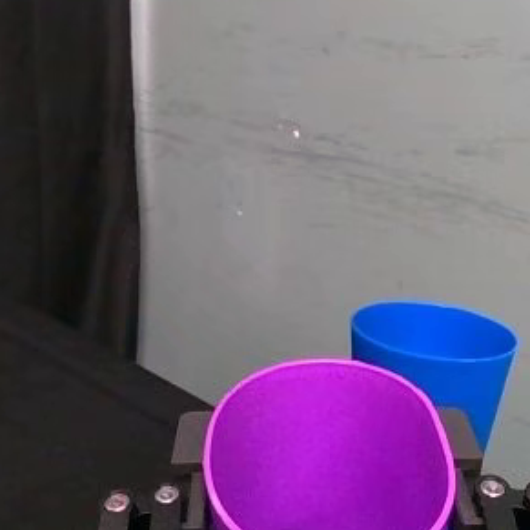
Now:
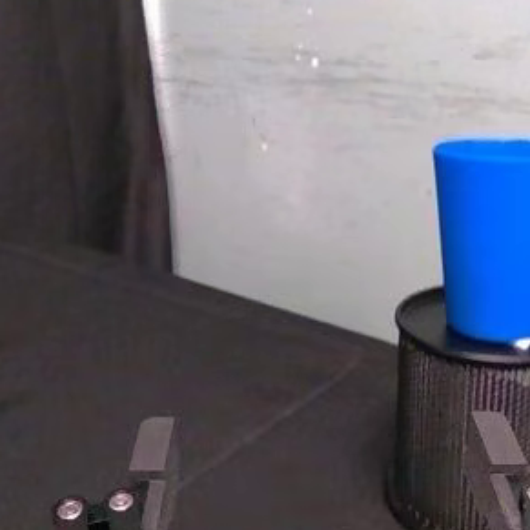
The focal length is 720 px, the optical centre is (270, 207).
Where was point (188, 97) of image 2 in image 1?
[169, 151]
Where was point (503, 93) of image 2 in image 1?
[483, 193]
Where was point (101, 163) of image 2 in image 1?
[72, 211]
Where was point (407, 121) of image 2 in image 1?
[383, 207]
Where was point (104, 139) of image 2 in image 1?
[78, 187]
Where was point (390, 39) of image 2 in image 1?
[373, 121]
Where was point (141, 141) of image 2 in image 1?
[116, 191]
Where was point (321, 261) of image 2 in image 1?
[286, 338]
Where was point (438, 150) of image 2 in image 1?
[357, 322]
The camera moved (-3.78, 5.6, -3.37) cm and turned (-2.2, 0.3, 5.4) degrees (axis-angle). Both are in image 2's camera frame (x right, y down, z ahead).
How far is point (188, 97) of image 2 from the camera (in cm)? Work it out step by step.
In image 1: (169, 151)
Lens distortion: small
With the camera's turn undone = (169, 151) rotated by (2.2, -0.3, -5.4) degrees = (159, 133)
Parallax in y = 133 - 97 = 36 px
Pixels from centre = 133 - 207 = -74 px
Depth = (focal length * move down - pixels from centre * move ahead) / parallax = (720 * 5.6 - (-74) * (-3.37)) / 36 = (4032 - 249.38) / 36 = 3782.62 / 36 = 105.1 cm
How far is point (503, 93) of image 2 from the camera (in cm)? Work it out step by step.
In image 1: (483, 193)
Lens distortion: small
With the camera's turn undone = (483, 193) rotated by (2.2, -0.3, -5.4) degrees = (476, 146)
Parallax in y = 146 - 93 = 53 px
Pixels from centre = 146 - 207 = -61 px
Depth = (focal length * move down - pixels from centre * move ahead) / parallax = (720 * 5.6 - (-61) * (-3.37)) / 53 = (4032 - 205.57) / 53 = 3826.43 / 53 = 72.2 cm
